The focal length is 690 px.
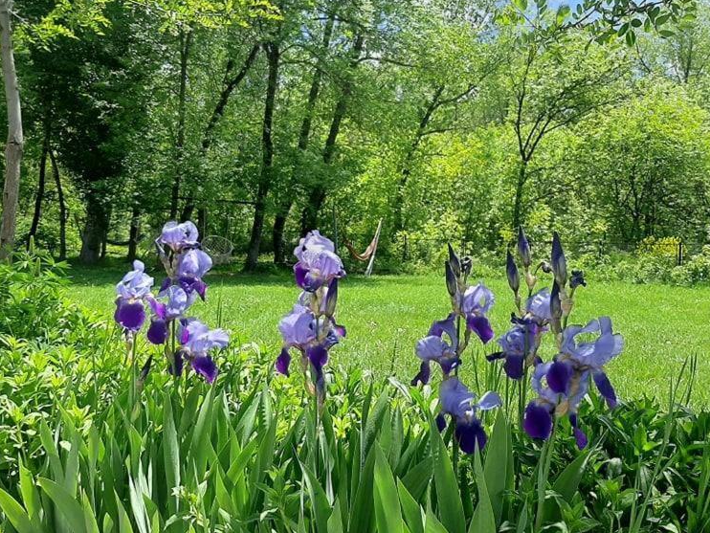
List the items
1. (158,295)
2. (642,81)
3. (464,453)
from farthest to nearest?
1. (642,81)
2. (158,295)
3. (464,453)

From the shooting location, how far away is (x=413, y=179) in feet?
63.9

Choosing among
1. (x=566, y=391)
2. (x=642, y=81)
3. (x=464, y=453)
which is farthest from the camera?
(x=642, y=81)

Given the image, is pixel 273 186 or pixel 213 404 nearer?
pixel 213 404

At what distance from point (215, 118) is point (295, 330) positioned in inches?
552

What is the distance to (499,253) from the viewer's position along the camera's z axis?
61.6 ft

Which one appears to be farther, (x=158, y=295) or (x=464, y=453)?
(x=158, y=295)

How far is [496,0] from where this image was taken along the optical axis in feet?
60.3

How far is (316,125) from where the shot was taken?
1795 cm

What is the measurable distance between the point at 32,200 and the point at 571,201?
17.2 metres

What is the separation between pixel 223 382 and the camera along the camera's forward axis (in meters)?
2.33

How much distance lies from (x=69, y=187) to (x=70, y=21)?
661 inches

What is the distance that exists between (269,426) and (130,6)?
4761 mm

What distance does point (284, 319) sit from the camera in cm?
170

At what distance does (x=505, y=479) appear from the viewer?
164 cm

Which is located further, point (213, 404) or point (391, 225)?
point (391, 225)

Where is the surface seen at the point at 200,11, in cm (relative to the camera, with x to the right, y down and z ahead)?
(-132, -219, 582)

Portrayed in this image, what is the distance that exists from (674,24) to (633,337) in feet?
16.5

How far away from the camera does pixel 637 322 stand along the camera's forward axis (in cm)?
822

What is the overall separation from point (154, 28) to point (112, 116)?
2146 millimetres

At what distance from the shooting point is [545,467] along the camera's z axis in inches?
57.6

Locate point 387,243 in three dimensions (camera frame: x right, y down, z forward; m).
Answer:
(0.90, -0.65, 19.43)

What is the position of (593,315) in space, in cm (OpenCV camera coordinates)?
(298, 60, 870)
